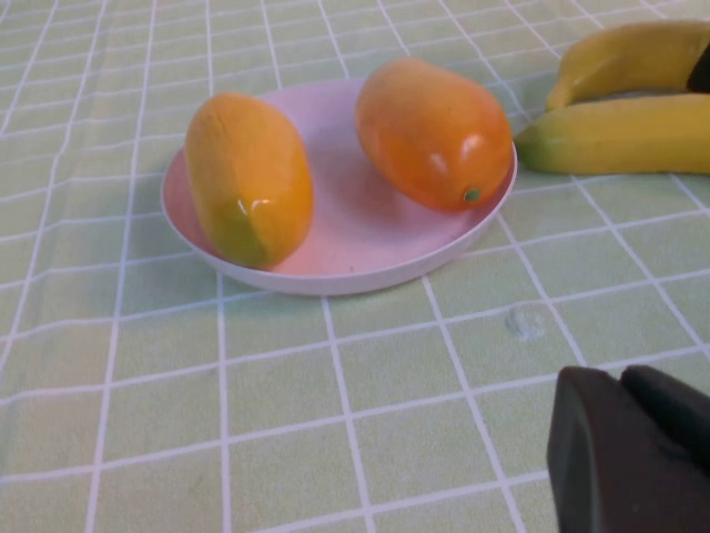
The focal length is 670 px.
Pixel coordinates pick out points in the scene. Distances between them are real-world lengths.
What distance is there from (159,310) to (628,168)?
26.2 centimetres

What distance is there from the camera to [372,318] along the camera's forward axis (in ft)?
1.029

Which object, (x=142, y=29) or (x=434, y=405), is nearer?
(x=434, y=405)

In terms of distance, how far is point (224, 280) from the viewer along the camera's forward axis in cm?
34.4

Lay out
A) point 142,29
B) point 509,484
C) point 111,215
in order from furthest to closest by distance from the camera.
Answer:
point 142,29 > point 111,215 > point 509,484

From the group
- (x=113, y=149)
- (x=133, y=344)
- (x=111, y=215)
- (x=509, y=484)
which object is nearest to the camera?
(x=509, y=484)

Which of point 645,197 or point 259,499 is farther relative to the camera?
point 645,197

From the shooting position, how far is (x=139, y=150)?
0.450m

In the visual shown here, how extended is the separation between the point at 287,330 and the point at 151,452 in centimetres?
8.0

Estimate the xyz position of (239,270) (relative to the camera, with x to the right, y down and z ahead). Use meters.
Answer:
(-0.052, -0.002, 0.313)

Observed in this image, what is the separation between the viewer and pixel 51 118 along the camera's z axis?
0.496m

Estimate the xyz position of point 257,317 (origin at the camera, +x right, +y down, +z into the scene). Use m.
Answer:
(-0.045, 0.020, 0.322)

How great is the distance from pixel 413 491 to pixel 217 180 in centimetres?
15.5

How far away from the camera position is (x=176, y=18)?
0.620 meters

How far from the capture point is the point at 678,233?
33.6 cm

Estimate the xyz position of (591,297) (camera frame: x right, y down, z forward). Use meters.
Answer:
(0.111, 0.010, 0.310)

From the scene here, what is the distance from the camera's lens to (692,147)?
0.355 m

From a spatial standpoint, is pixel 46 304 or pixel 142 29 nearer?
pixel 46 304

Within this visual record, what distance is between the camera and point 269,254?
11.97 inches

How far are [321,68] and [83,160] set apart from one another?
0.187 metres

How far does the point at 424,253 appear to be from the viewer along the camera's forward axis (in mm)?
340

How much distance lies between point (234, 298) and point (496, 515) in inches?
6.41

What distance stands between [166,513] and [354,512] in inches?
2.75
